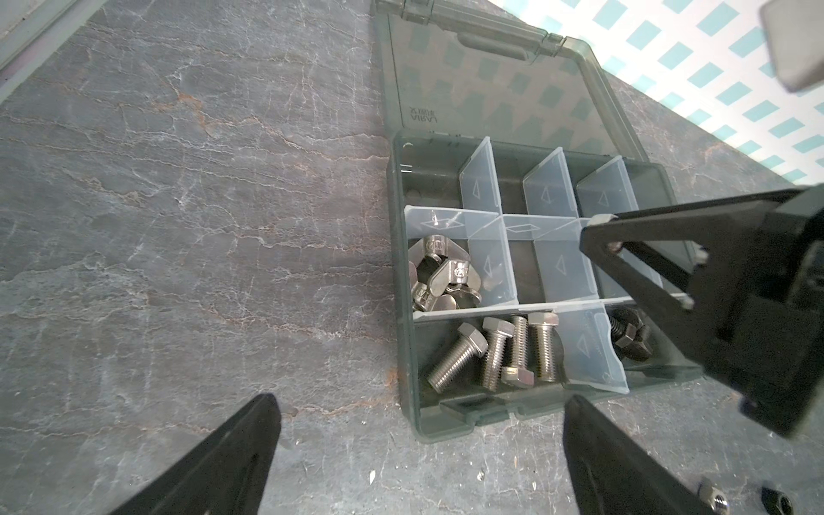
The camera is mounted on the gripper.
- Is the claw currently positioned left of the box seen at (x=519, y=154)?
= Yep.
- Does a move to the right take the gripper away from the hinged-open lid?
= Nope.
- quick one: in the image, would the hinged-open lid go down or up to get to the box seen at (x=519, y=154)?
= down
